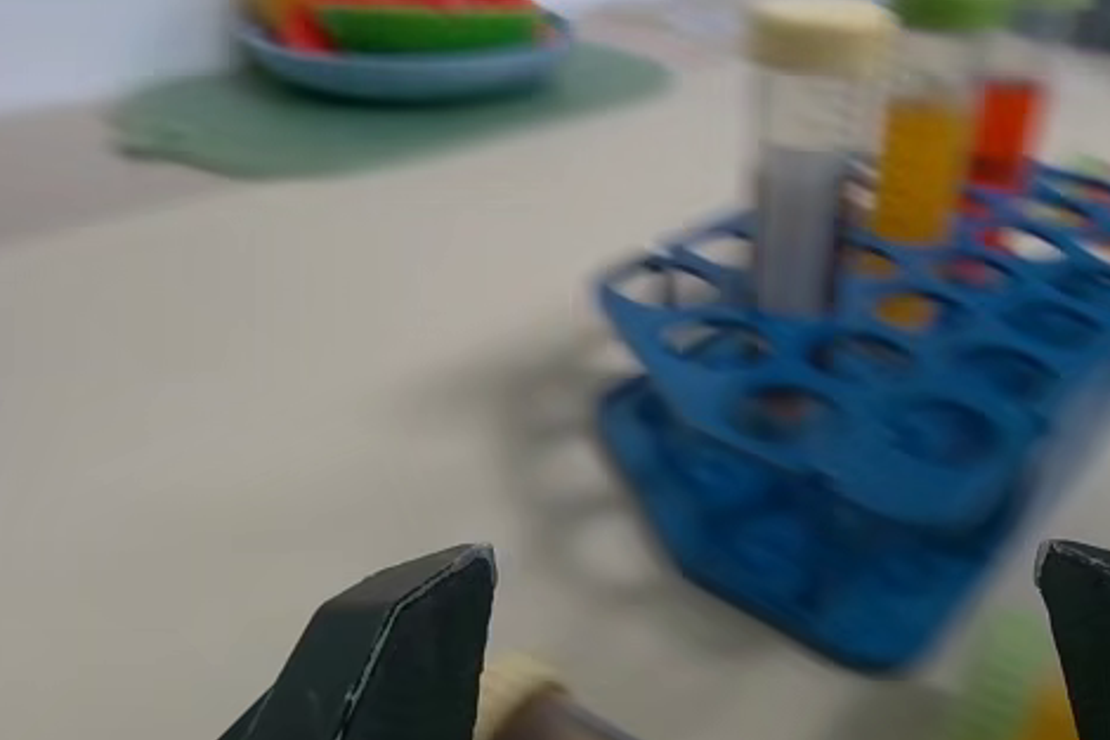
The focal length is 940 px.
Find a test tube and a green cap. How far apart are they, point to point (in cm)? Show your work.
Test tube: at (820, 48), depth ~ 20.9 cm
Green cap: at (952, 1), depth ~ 25.2 cm
Difference in the image plane ~ 5.5 cm
Depth difference = 25.2 - 20.9 = 4.3 cm
Straight-line distance = sqrt(difference in the image plane**2 + depth difference**2) = sqrt(5.5**2 + 4.3**2) = 7.0 cm
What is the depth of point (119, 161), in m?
0.454
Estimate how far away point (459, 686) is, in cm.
8.9
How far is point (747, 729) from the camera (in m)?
0.196
